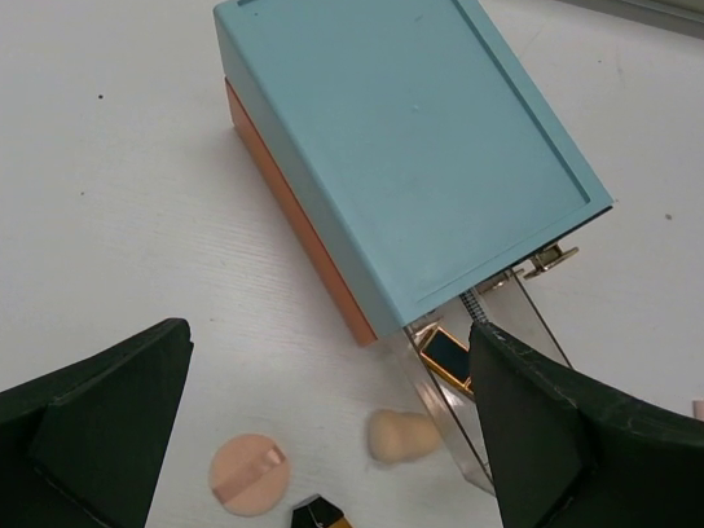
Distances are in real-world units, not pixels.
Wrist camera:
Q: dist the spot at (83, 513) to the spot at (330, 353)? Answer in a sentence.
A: The real-world distance between the spot at (83, 513) and the spot at (330, 353) is approximately 33.4 cm.
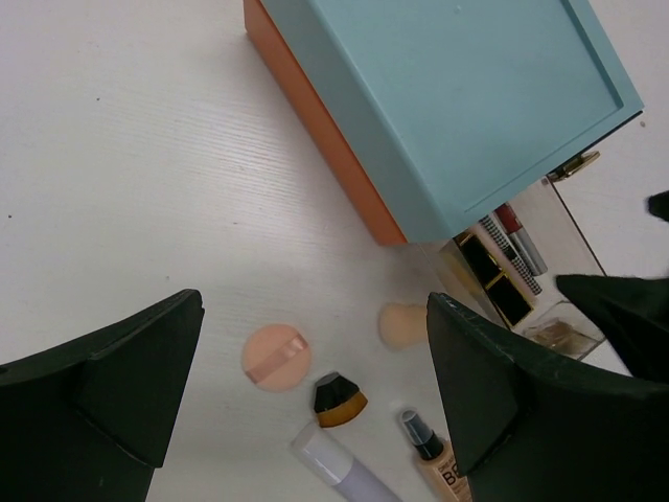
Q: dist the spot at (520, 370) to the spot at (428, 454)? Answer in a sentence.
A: The real-world distance between the spot at (520, 370) and the spot at (428, 454) is approximately 32.9 cm.
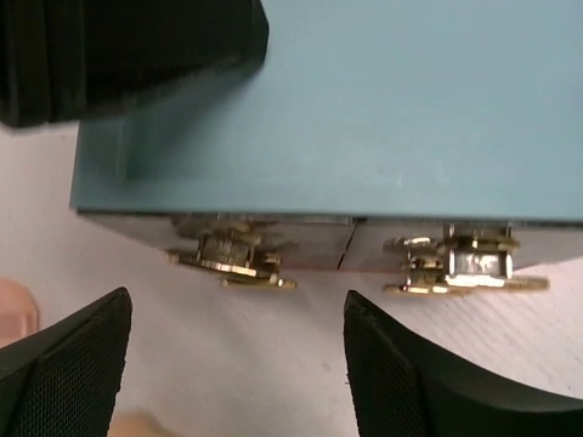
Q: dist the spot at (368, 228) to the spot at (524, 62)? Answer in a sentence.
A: The real-world distance between the spot at (368, 228) and the spot at (524, 62) is approximately 6.0 cm.
